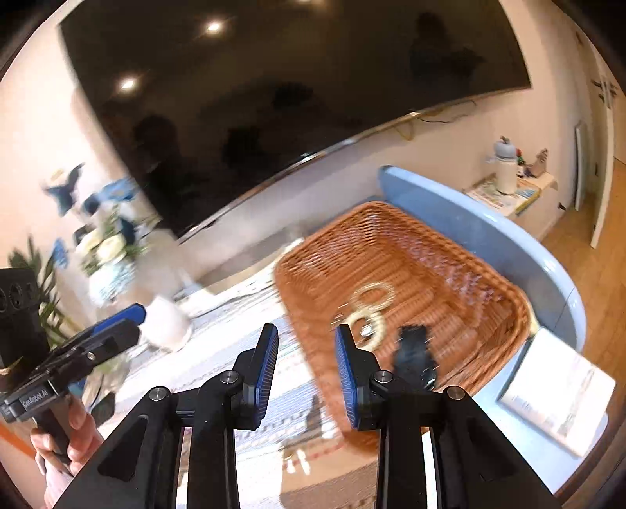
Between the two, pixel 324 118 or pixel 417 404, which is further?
pixel 324 118

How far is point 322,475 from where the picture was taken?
17.4cm

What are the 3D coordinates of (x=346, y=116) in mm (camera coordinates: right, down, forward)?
(55, -221, 298)

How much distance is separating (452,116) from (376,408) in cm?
62.7

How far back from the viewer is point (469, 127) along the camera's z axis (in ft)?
1.438

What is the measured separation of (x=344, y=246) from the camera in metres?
0.360

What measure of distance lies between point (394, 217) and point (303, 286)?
15.9 centimetres

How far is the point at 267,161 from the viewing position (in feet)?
1.016

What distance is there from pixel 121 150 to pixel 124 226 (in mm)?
134

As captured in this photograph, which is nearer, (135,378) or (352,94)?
(352,94)

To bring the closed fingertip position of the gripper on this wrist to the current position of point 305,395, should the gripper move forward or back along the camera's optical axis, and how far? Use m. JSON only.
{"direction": "forward", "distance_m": 0.124}

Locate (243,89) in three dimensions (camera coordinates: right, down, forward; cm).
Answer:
(-8.4, -23.4, 24.6)

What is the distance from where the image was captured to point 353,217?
0.348 meters

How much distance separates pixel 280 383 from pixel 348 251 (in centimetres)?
21.2

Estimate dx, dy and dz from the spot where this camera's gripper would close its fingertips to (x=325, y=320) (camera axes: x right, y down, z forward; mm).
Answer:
(21, 29, 165)

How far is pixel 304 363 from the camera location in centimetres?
28.7

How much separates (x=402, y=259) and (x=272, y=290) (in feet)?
0.736

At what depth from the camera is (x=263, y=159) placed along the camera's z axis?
30.8cm

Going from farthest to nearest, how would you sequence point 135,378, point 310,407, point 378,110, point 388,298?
point 135,378 → point 378,110 → point 388,298 → point 310,407

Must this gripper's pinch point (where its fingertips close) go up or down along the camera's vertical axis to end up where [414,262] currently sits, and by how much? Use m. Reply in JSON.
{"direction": "up", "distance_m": 0.044}

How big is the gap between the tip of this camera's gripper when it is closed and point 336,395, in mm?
85

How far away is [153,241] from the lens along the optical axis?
1.373 feet

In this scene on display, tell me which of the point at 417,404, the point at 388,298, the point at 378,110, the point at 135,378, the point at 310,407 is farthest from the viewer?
the point at 135,378

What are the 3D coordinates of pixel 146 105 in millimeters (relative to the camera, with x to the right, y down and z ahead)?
(-218, -220, 216)

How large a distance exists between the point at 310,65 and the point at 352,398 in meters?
0.365

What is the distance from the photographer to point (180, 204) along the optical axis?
0.308 m
